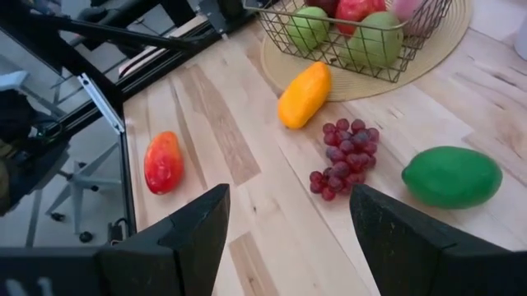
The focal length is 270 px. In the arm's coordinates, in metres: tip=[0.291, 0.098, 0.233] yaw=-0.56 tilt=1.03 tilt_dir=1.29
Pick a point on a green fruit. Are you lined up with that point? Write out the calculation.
Green fruit: at (453, 176)
Spot straight below the gripper: (370, 284)
Error right in the image ≈ 0.102 m
Error up in the image ≈ 0.083 m
Image right, in the arm's axes = (cos(yaw), sin(yaw)) = (cos(-0.56), sin(-0.56)) = (0.847, -0.531)
Image up, in the arm's axes = (-sin(yaw), cos(yaw)) = (0.531, 0.847)
Move = error right × image right + error up × image up = 0.102 × (0.847, -0.531) + 0.083 × (0.531, 0.847) = (0.130, 0.016) m
New position = tip + move = (0.291, 0.098) + (0.130, 0.016) = (0.421, 0.114) m
Distance to move = √(0.130² + 0.016²) = 0.131 m
Lined up (within 0.02 m)? 0.131 ≥ 0.02, so no
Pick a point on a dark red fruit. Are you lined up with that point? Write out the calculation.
Dark red fruit: at (342, 123)
Spot straight below the gripper: (370, 284)
Error right in the image ≈ 0.008 m (as if seen from straight overhead; perspective puts the point's pixel left of the landing spot)
Error up in the image ≈ 0.195 m
Image right, in the arm's axes = (cos(yaw), sin(yaw)) = (cos(-0.56), sin(-0.56)) = (0.847, -0.531)
Image up, in the arm's axes = (-sin(yaw), cos(yaw)) = (0.531, 0.847)
Move = error right × image right + error up × image up = 0.008 × (0.847, -0.531) + 0.195 × (0.531, 0.847) = (0.110, 0.161) m
New position = tip + move = (0.291, 0.098) + (0.110, 0.161) = (0.401, 0.259) m
Distance to move = √(0.110² + 0.161²) = 0.195 m
Lined up (within 0.02 m)? 0.195 ≥ 0.02, so no
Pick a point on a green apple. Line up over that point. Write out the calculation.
Green apple: at (315, 32)
Spot straight below the gripper: (370, 284)
Error right in the image ≈ -0.005 m
Error up in the image ≈ 0.404 m
Image right, in the arm's axes = (cos(yaw), sin(yaw)) = (cos(-0.56), sin(-0.56)) = (0.847, -0.531)
Image up, in the arm's axes = (-sin(yaw), cos(yaw)) = (0.531, 0.847)
Move = error right × image right + error up × image up = -0.005 × (0.847, -0.531) + 0.404 × (0.531, 0.847) = (0.210, 0.345) m
New position = tip + move = (0.291, 0.098) + (0.210, 0.345) = (0.501, 0.443) m
Distance to move = √(0.210² + 0.345²) = 0.404 m
Lined up before moving (within 0.02 m)? 0.404 ≥ 0.02, so no
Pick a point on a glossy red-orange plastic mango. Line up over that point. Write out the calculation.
Glossy red-orange plastic mango: at (163, 159)
Spot straight below the gripper: (370, 284)
Error right in the image ≈ -0.283 m
Error up in the image ≈ 0.195 m
Image right, in the arm's axes = (cos(yaw), sin(yaw)) = (cos(-0.56), sin(-0.56)) = (0.847, -0.531)
Image up, in the arm's axes = (-sin(yaw), cos(yaw)) = (0.531, 0.847)
Move = error right × image right + error up × image up = -0.283 × (0.847, -0.531) + 0.195 × (0.531, 0.847) = (-0.136, 0.315) m
New position = tip + move = (0.291, 0.098) + (-0.136, 0.315) = (0.155, 0.413) m
Distance to move = √((-0.136)² + 0.315²) = 0.343 m
Lined up before moving (within 0.02 m)? 0.343 ≥ 0.02, so no
